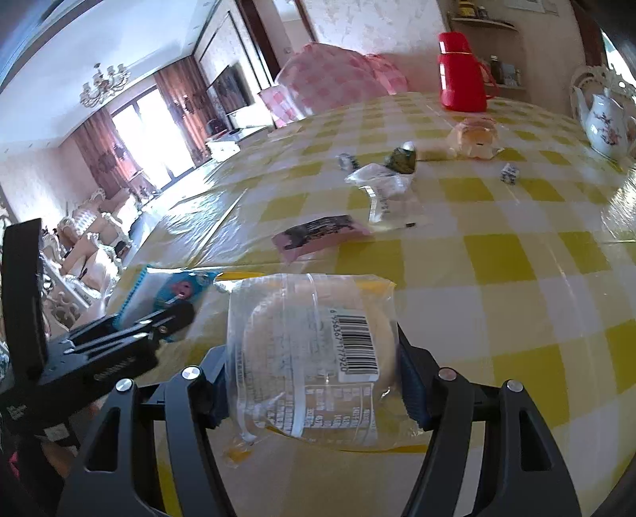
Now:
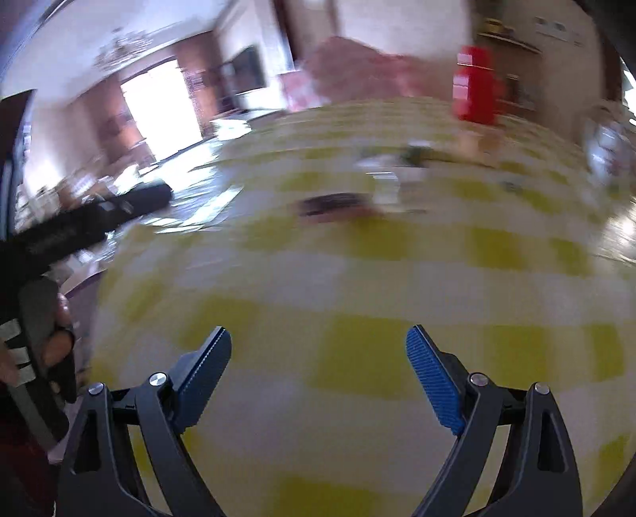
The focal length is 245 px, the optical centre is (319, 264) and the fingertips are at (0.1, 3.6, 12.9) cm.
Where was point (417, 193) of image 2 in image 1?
[408, 203]
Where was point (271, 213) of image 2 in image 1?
[258, 246]
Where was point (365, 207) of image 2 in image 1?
[349, 231]
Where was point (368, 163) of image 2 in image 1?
[354, 176]
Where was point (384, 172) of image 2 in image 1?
[371, 184]
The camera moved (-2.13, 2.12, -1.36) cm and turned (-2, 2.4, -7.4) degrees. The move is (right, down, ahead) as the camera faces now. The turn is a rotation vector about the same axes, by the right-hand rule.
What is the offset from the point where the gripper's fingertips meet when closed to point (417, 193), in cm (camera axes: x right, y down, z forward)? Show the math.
Same point in image 1: (408, 203)
Lens distortion: too large to triangulate
Estimated depth: about 26.3 cm
Right of the camera: about 11.4 cm
Down from the camera: about -8.3 cm
From the fingertips = (right, down, depth) - fingertips = (11.4, -8.3, 26.3) - (0.1, 3.6, 12.9) = (11.3, -11.9, 13.4) cm
Between the fingers? no
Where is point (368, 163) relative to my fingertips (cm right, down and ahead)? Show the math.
Same point in image 1: (354, 176)
Lens distortion: too large to triangulate
Estimated depth: about 30.9 cm
Right of the camera: about 6.6 cm
Down from the camera: about -13.7 cm
From the fingertips = (right, down, depth) - fingertips = (6.6, -13.7, 30.9) - (0.1, 3.6, 12.9) = (6.5, -17.3, 18.0) cm
Between the fingers? no
